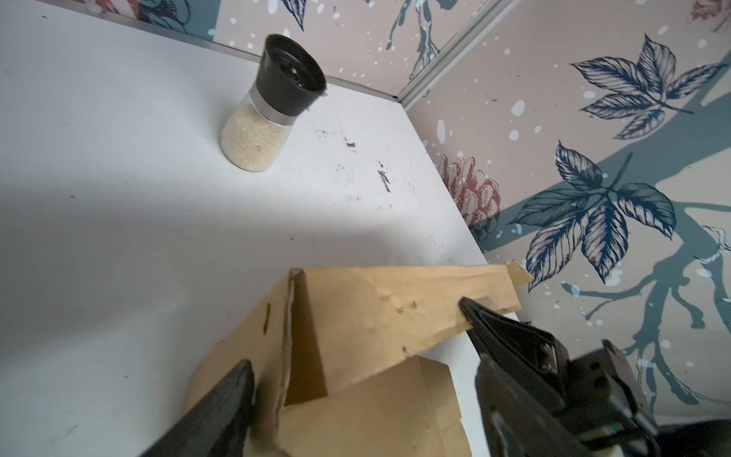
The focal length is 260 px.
The distance separating pixel <236, 428> and the box at <376, 309> is roughly 6.9 centimetres.
Of pixel <305, 275> and pixel <437, 32>, the one in front from the camera's view is pixel <305, 275>.
Between the box at <376, 309> and the salt grinder at <268, 107>, the greater distance from the camera belongs to the salt grinder.
Between pixel <655, 168> and the salt grinder at <268, 107>, the distance is 74.9 centimetres.
The camera sees pixel <655, 168> at a depth of 53.0 centimetres.
